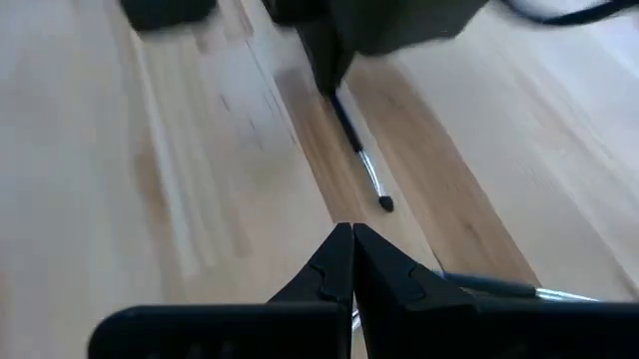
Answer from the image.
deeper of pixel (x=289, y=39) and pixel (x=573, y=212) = Pixel (x=289, y=39)
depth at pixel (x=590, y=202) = 180 mm
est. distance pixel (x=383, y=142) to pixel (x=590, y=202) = 120 mm
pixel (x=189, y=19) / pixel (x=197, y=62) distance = 111 mm
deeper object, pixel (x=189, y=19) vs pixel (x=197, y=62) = Pixel (x=197, y=62)
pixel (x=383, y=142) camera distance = 200 mm
